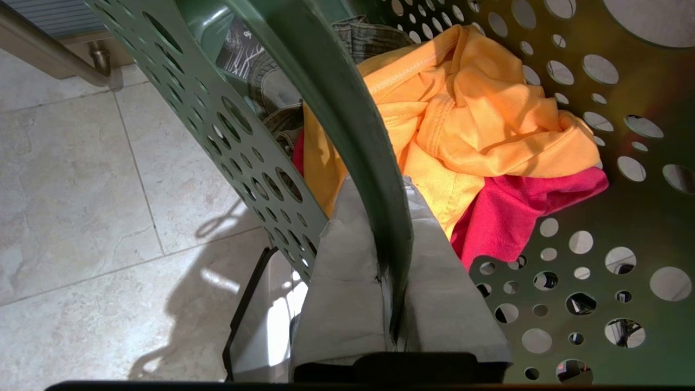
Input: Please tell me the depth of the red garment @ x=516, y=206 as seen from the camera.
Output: 20.5 cm
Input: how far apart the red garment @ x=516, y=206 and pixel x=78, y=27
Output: 65.9 cm
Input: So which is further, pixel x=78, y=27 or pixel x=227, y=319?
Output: Pixel x=227, y=319
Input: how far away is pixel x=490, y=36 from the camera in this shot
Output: 21.5 cm
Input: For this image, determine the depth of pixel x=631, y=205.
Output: 19.8 cm
